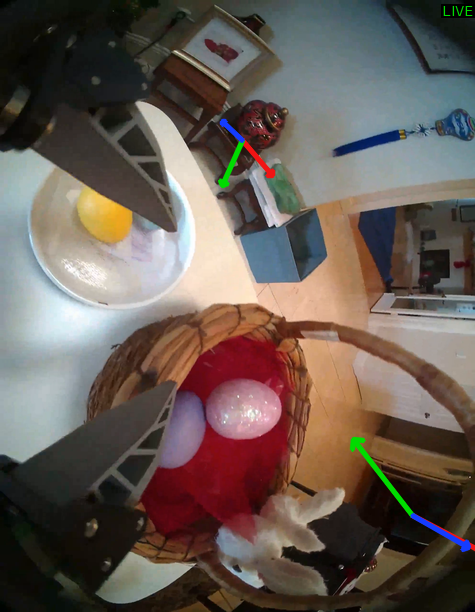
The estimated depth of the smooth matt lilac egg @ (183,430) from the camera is 14.0 cm.
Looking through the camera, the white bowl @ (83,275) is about 17.1 cm away.
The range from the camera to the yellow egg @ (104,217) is 17.0 cm.
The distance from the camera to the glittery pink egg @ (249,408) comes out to 15.1 cm.
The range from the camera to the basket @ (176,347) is 14.1 cm.
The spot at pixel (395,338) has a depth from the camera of 278.9 cm.
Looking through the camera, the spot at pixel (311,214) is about 137.6 cm away.
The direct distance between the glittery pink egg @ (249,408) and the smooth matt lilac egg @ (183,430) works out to 4.4 cm.
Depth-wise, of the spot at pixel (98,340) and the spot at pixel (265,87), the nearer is the spot at pixel (98,340).
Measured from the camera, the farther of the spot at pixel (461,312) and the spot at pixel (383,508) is the spot at pixel (383,508).
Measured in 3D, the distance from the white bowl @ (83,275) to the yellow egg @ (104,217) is 4.8 cm.
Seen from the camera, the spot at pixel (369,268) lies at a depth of 311.4 cm.
